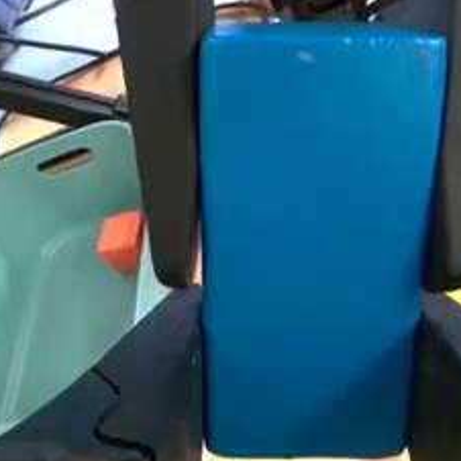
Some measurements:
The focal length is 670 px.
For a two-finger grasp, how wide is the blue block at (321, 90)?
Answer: approximately 2.9 centimeters
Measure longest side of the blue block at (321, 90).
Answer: approximately 5.9 centimeters
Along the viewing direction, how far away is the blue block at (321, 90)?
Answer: approximately 8.1 centimeters
